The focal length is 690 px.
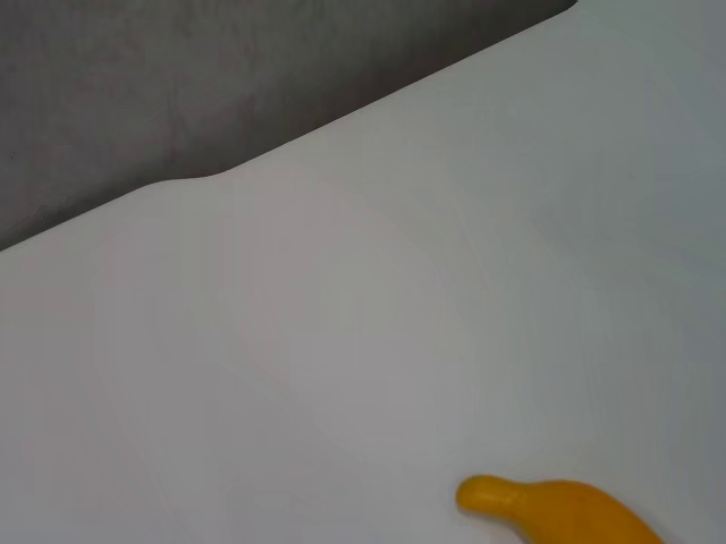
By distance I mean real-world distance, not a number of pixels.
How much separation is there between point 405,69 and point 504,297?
24.7cm

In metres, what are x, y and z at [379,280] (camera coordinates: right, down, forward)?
(0.014, 0.003, 0.397)

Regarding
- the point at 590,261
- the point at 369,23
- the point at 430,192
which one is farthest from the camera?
the point at 369,23

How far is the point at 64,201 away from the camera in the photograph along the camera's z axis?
0.482 meters

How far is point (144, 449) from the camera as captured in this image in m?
0.352

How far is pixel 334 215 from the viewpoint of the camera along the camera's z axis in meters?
0.441

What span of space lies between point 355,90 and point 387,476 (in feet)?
1.048

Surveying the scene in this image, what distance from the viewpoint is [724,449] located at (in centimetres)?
29.6

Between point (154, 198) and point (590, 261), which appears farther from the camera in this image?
point (154, 198)

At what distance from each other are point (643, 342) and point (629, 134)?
16.2 cm

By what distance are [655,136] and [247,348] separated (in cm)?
28.1

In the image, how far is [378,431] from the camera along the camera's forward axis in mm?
333

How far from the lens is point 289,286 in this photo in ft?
1.337

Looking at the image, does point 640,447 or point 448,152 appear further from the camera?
point 448,152

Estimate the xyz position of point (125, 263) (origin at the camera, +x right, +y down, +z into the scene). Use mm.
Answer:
(-149, -8, 449)

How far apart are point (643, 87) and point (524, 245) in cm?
16.3

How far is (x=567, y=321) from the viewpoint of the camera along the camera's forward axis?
1.161 ft

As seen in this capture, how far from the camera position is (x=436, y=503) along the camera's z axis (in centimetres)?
30.4

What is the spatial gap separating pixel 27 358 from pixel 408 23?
349 millimetres

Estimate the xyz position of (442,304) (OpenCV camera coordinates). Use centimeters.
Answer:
(4.8, 1.6, 37.7)

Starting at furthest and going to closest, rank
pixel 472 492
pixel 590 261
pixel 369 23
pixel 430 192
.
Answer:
pixel 369 23 > pixel 430 192 > pixel 590 261 > pixel 472 492

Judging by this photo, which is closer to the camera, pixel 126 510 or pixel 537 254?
pixel 126 510

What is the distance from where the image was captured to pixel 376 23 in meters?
0.502
